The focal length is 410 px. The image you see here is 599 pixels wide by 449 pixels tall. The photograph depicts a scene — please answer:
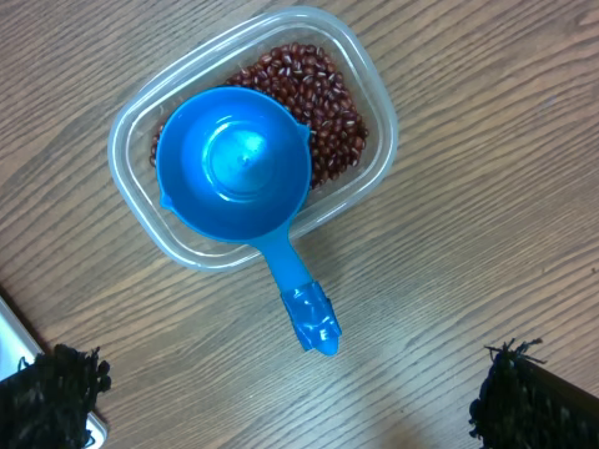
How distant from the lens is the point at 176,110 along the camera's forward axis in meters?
0.22

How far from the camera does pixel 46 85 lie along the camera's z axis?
0.28 meters

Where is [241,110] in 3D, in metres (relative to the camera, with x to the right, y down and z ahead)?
(-0.036, -0.070, 0.249)

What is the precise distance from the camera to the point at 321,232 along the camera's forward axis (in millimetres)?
319

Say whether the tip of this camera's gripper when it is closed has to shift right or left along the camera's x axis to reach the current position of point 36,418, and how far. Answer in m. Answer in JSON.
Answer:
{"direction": "left", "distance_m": 0.047}

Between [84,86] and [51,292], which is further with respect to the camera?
[51,292]

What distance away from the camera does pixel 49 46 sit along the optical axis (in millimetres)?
278

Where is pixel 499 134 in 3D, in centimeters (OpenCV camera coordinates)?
(15.3, -6.9, 31.0)

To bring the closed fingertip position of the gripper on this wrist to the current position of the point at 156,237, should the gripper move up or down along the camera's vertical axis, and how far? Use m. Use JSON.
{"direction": "up", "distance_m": 0.027}

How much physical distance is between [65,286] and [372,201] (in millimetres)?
251

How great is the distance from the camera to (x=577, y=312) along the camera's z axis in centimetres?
34.7

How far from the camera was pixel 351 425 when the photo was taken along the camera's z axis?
35.8 cm

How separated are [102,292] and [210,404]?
13.1 cm

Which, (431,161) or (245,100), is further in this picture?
(431,161)

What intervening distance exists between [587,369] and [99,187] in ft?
1.44

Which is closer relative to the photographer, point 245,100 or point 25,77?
point 245,100

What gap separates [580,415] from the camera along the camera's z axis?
0.219 ft

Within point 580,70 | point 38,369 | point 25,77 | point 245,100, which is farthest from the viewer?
point 580,70

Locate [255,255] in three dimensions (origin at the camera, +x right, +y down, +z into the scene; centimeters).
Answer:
(-2.7, 1.8, 24.5)

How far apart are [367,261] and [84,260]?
223 mm

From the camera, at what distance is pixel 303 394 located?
349 millimetres

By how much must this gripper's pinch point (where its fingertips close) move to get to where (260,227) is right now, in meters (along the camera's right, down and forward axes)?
(-0.022, -0.033, 0.146)

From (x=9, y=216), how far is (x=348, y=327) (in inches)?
10.99

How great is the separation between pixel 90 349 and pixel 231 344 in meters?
0.12

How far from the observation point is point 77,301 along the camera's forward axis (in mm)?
318

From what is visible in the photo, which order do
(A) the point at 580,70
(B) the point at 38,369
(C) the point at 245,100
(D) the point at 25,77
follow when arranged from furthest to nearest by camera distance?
(A) the point at 580,70
(D) the point at 25,77
(C) the point at 245,100
(B) the point at 38,369

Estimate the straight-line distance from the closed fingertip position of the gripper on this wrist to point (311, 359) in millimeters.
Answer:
260
